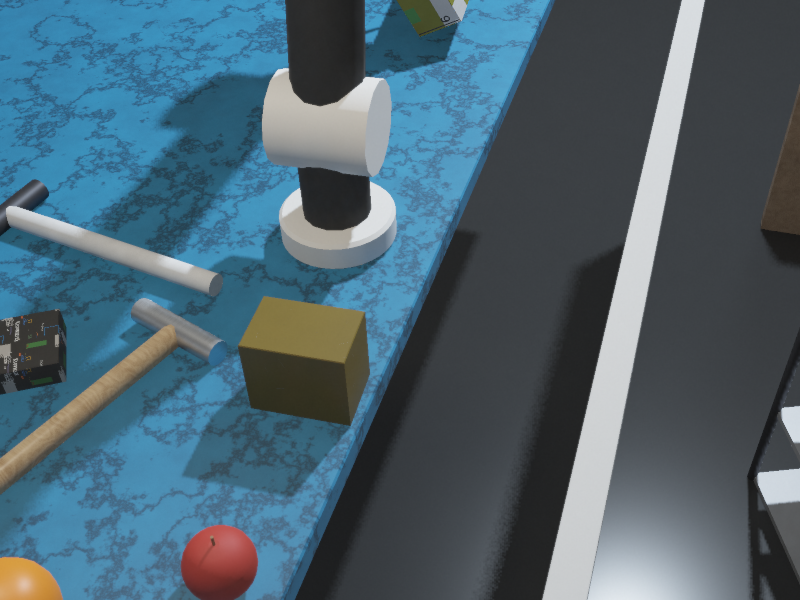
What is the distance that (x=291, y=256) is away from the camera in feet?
3.500

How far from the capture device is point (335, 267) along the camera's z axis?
1.042 metres

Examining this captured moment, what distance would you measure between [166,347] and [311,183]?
0.740ft

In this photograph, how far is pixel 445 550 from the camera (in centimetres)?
169.1

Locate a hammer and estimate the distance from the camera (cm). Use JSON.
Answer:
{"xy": [99, 243], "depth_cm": 105.7}

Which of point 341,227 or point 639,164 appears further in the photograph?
point 639,164

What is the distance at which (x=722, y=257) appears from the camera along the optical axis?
2231 millimetres

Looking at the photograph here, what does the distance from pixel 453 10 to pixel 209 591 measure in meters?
0.899

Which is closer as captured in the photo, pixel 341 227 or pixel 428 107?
pixel 341 227

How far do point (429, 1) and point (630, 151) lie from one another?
134.0 cm

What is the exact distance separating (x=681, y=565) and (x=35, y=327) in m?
1.177

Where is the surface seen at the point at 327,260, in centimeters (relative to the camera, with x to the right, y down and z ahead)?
(-7.8, -4.2, 103.6)

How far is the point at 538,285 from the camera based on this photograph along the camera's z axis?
218.2 centimetres

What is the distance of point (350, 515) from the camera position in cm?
175.0

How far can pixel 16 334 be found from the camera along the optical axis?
37.42 inches

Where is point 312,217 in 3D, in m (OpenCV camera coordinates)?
(-0.094, -0.089, 1.040)

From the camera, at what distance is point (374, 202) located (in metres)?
1.076

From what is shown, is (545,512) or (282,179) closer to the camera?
(282,179)
